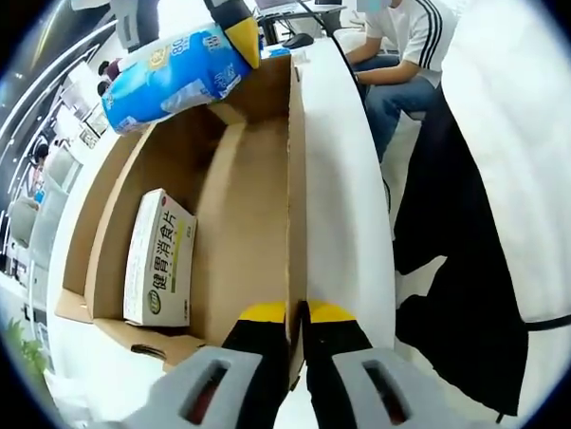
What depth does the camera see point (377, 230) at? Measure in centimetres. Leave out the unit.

16.8

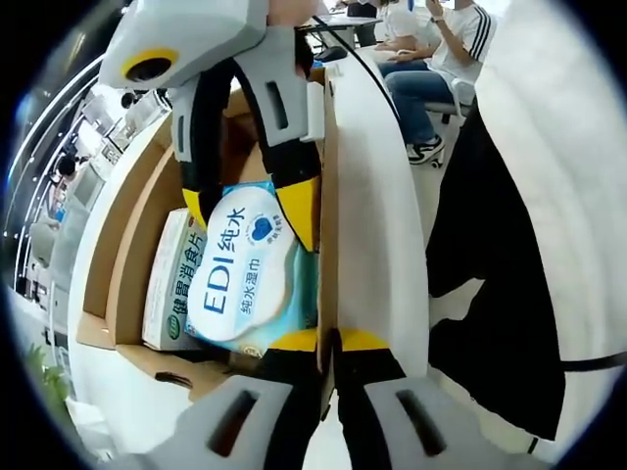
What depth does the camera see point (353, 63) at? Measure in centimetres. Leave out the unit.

37.5

